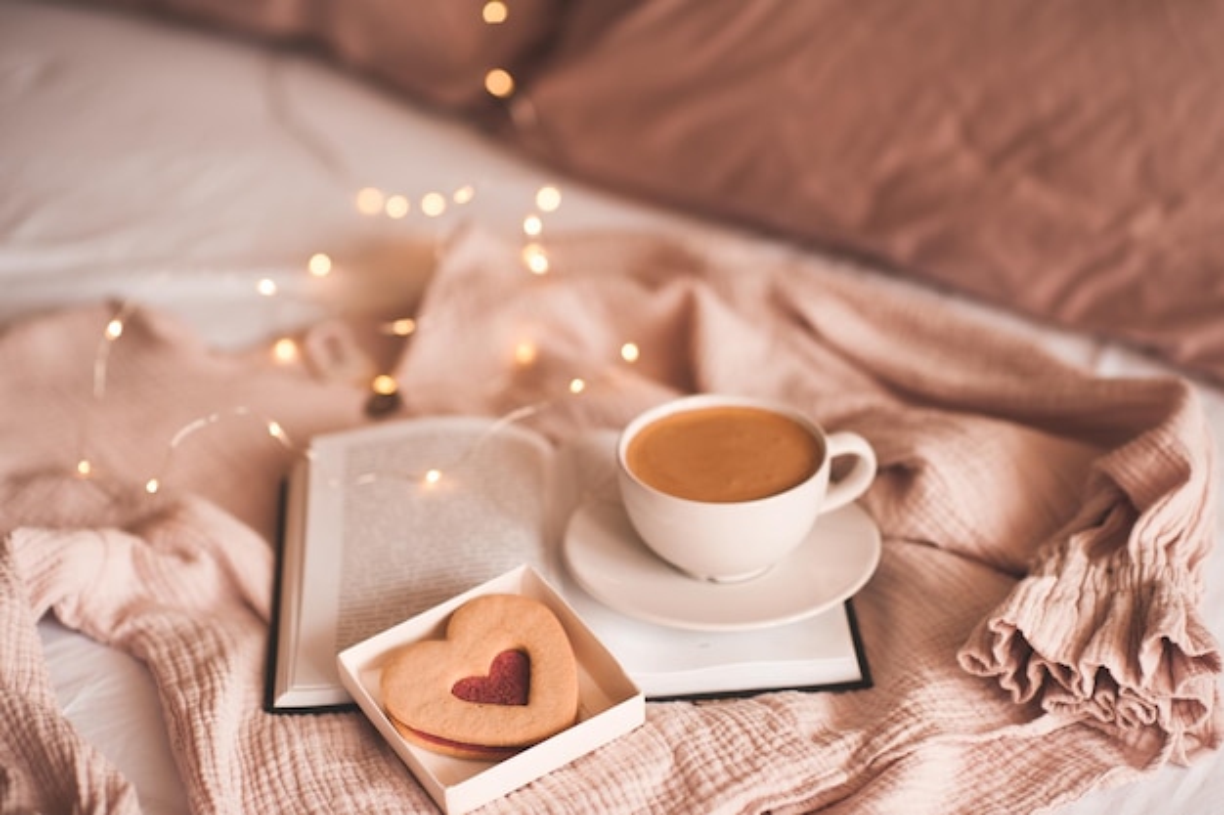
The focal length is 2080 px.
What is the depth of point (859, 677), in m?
0.938
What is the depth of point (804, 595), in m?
0.959
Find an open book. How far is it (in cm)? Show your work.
Pixel: (476, 534)
Opposite edges: (288, 516), (857, 645)
Apparent span = sqrt((857 - 288)^2 + (645 - 516)^2) = 583 px
True span ≈ 28.0 cm
Distance from the camera = focal length * true span / apparent span = 2080 * 28.0 / 583 = 99.9 cm
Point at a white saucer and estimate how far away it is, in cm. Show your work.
Pixel: (704, 600)
Opposite edges: (571, 573), (869, 577)
Apparent span = sqrt((869 - 571)^2 + (577 - 573)^2) = 298 px
True span ≈ 13.9 cm
Distance from the camera = focal length * true span / apparent span = 2080 * 13.9 / 298 = 97.0 cm
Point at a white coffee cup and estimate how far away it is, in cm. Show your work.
Pixel: (732, 481)
Opposite edges: (620, 489), (874, 473)
Apparent span = sqrt((874 - 620)^2 + (489 - 473)^2) = 255 px
True span ≈ 11.8 cm
Distance from the camera = focal length * true span / apparent span = 2080 * 11.8 / 255 = 96.3 cm
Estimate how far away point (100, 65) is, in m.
1.439
